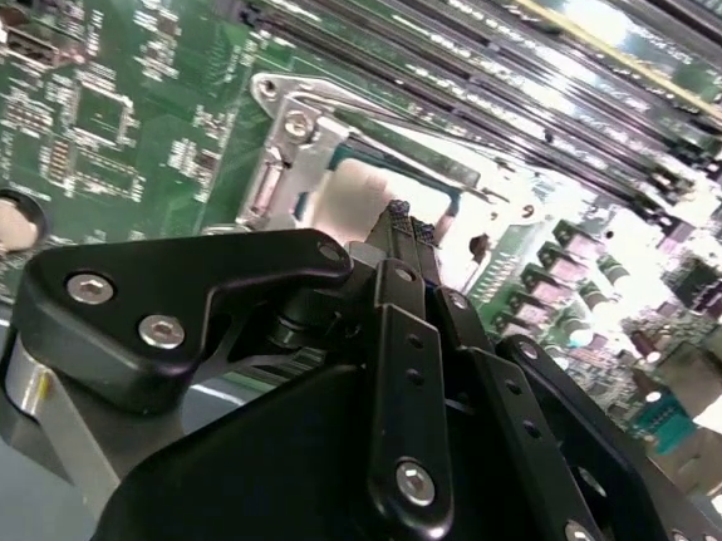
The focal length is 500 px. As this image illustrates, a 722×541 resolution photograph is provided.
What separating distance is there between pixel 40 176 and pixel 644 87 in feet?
0.638

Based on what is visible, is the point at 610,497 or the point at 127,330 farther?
the point at 610,497

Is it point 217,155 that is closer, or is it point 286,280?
point 286,280

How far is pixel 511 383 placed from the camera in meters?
0.093

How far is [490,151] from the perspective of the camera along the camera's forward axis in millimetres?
158

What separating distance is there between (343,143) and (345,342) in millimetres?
72

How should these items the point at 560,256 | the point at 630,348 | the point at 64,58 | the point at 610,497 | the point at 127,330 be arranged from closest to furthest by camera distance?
the point at 127,330 < the point at 610,497 < the point at 64,58 < the point at 560,256 < the point at 630,348

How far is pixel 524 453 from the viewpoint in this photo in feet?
0.246

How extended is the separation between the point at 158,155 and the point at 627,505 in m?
0.157

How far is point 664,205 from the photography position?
0.157 metres

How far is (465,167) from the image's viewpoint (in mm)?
162

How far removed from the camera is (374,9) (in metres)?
0.137

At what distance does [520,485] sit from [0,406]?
0.082 m

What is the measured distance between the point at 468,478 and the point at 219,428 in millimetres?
39

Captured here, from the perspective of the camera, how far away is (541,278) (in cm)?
17.9

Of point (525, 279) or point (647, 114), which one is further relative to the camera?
point (525, 279)

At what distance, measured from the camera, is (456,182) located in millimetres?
162

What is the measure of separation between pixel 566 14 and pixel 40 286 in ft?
0.472

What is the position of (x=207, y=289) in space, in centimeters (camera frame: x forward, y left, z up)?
(8.4, 2.6, -0.3)

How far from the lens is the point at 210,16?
14.1 centimetres

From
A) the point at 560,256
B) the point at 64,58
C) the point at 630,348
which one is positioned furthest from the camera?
the point at 630,348

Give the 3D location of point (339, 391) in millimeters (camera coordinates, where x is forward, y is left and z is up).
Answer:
(82, 3, -20)

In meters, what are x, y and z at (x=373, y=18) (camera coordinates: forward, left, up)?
(0.138, -0.003, 0.070)
